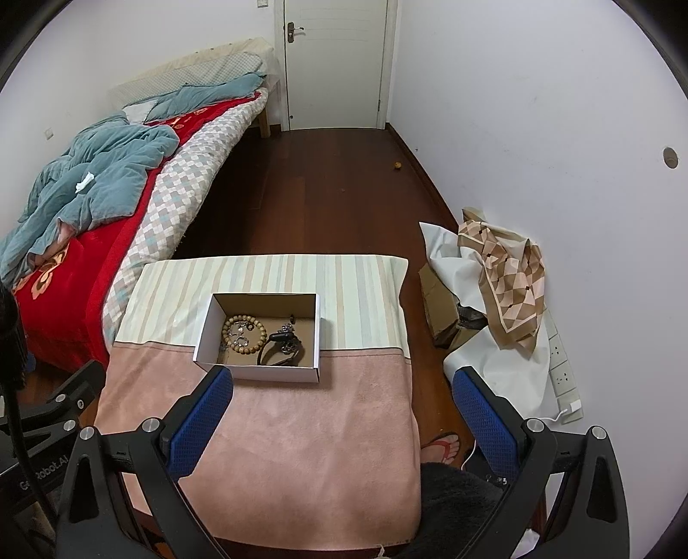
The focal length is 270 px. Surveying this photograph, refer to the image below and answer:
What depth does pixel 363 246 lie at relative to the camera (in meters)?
1.135

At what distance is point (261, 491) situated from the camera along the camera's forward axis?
0.273 m

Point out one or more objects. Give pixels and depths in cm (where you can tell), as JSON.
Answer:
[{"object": "patterned scarf", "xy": [508, 266], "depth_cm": 65.8}, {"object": "wooden bead bracelet", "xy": [243, 330]}, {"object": "sandal", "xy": [442, 447], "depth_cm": 63.8}, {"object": "shallow white cardboard box", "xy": [258, 370], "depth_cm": 32.5}]

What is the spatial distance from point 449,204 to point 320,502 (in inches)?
50.86

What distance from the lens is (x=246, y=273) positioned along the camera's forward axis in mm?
484

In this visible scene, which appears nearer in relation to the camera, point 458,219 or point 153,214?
point 153,214

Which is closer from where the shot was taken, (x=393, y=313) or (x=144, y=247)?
(x=393, y=313)

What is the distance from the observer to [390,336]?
41.9cm

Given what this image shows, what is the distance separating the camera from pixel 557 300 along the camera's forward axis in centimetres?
56.2

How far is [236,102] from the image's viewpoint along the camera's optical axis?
116.1 cm

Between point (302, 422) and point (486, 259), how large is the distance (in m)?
0.756

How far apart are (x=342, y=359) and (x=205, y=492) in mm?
298

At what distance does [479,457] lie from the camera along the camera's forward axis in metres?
0.615

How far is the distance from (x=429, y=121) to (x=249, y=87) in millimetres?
1158

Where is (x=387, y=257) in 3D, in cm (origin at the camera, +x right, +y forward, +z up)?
(9.2, 52.5, 7.0)

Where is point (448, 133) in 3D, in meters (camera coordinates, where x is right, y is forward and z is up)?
(0.519, 1.052, 0.776)

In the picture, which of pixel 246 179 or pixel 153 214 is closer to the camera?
pixel 153 214

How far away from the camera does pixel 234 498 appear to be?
0.261 m
